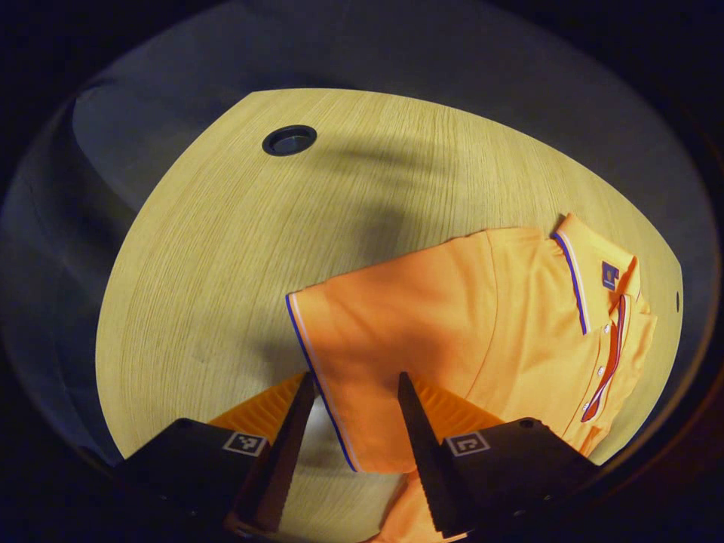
Depth estimate for the wooden table at (211, 249), please. Answer: Its depth is about 16.6 cm.
Tell me how far into the scene pixel (490, 192) sits, measured from the camera. Answer: It's 17.6 cm away.
Estimate depth: the orange polo shirt at (474, 317). Answer: Close to 14.9 cm.
Which is farther away in this picture, pixel (493, 294) or pixel (289, 386)? Answer: Pixel (493, 294).
Quick one: depth of pixel (303, 399)? Answer: The camera is 11.2 cm from pixel (303, 399).
How far do you reckon the wooden table at (211, 249) is from pixel (332, 359)? Answer: roughly 13.5 cm
